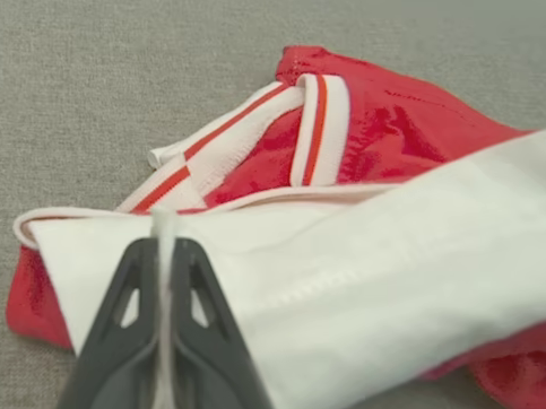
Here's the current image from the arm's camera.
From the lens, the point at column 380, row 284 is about 11.5 cm away.
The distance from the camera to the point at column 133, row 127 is 22.7 cm.
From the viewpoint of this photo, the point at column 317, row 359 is 10.6 cm away.
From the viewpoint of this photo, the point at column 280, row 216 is 13.9 cm away.
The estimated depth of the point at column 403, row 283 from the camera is 11.5 cm.
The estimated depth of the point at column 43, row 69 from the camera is 24.0 cm.
